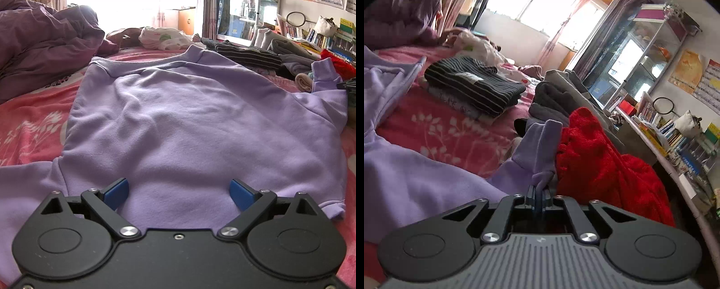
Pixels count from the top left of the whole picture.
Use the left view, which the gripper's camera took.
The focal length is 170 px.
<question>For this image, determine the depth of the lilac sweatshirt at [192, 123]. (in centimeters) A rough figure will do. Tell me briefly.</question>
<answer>The camera is separated from the lilac sweatshirt at [192, 123] by 21 cm.</answer>
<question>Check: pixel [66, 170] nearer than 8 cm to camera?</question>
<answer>no</answer>
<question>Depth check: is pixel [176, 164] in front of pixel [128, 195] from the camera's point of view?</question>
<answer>no</answer>
